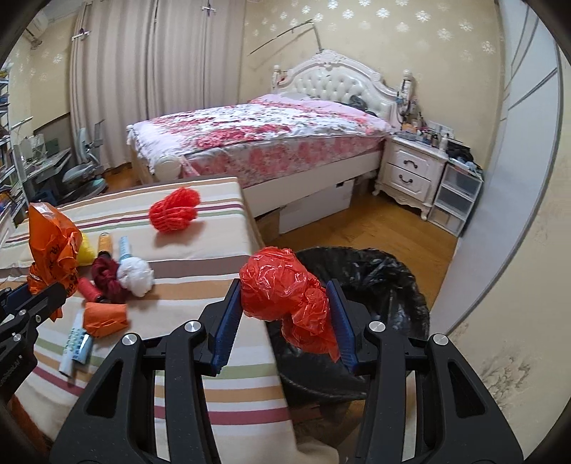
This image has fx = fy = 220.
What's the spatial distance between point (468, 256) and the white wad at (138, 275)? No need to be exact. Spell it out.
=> One hundred eight centimetres.
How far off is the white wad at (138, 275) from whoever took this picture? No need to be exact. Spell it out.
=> Nineteen centimetres.
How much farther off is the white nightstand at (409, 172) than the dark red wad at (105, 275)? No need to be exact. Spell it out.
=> One hundred thirty centimetres.
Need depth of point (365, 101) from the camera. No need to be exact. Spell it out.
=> One hundred eighty-one centimetres.
